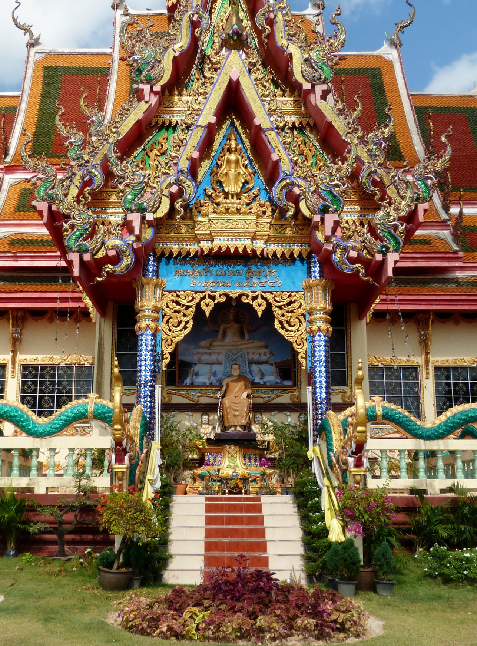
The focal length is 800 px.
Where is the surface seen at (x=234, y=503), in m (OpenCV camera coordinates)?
(-0.05, 2.14, 9.55)

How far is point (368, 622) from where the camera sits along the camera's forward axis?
6.70 metres

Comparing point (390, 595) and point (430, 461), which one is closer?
point (390, 595)

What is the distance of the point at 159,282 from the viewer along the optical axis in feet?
35.5

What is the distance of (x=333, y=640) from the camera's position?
6.16 m

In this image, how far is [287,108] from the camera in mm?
11863

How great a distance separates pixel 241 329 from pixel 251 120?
3278 millimetres

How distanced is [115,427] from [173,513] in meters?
1.51

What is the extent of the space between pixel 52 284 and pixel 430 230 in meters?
7.02

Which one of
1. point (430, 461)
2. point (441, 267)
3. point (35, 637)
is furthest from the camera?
point (441, 267)

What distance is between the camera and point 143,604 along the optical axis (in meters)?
6.55

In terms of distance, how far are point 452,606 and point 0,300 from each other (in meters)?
9.01

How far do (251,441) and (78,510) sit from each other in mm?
3082

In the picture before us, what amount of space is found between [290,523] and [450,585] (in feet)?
6.04

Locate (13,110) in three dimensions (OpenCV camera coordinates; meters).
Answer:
(-5.04, -4.75, 17.67)

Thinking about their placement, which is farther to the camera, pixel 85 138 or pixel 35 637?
pixel 85 138

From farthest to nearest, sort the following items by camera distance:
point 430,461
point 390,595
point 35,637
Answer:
point 430,461, point 390,595, point 35,637

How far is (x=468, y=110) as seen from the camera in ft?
59.2

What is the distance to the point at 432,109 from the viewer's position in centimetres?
1787

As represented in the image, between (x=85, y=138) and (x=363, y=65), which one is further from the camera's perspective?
(x=363, y=65)

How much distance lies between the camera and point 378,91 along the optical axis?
687 inches

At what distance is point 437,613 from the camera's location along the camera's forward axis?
7.16 meters

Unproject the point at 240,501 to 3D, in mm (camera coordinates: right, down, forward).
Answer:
(24, 2120, 9592)
